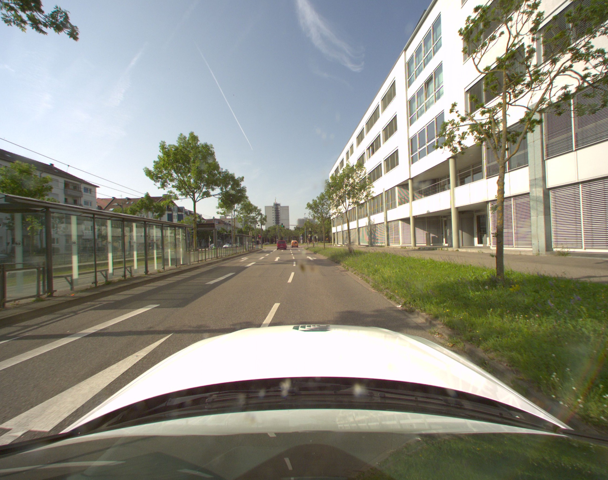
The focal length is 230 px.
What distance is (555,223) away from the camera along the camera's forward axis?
392 inches

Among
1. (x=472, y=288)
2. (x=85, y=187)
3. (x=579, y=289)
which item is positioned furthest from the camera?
(x=85, y=187)

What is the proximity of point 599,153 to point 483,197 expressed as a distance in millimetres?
5106

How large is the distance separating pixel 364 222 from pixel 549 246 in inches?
961

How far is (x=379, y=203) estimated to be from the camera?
29.3m

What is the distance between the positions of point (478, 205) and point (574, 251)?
22.3 ft

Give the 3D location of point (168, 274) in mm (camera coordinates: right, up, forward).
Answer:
(-6409, -1594, 10395)

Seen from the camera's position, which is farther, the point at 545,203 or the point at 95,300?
the point at 545,203

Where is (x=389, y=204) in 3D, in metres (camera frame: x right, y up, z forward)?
(9.37, 3.95, 26.32)

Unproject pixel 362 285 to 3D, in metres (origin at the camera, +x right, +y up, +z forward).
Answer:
(1.85, -1.59, 7.80)

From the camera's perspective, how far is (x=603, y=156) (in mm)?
8297

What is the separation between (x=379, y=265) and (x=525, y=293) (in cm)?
598

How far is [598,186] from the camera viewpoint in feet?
28.3

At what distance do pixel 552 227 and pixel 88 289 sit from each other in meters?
17.9

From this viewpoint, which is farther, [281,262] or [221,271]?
[281,262]

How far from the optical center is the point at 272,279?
368 inches

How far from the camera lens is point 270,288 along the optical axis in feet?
25.1

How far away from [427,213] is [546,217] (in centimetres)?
965

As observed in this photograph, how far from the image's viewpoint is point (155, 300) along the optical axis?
241 inches

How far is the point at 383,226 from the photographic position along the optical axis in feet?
91.5

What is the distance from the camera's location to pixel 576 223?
9.26 meters

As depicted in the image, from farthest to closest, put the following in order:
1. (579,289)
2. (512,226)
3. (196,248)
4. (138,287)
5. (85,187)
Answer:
(85,187) → (196,248) → (512,226) → (138,287) → (579,289)

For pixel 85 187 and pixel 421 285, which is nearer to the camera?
pixel 421 285
